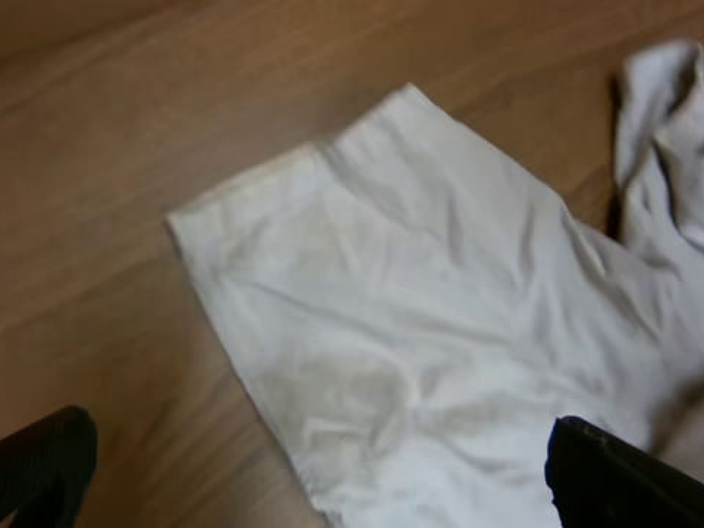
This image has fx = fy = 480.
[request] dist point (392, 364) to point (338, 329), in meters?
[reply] They're about 0.048 m apart.
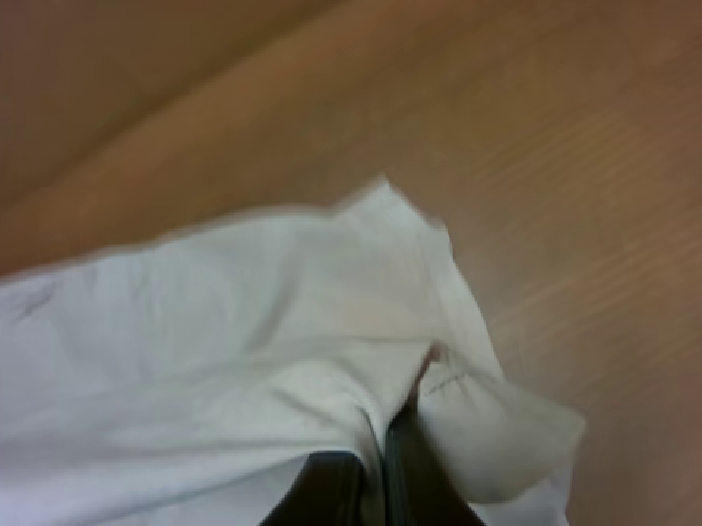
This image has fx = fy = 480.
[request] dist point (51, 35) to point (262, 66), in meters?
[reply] They're about 0.187 m apart.
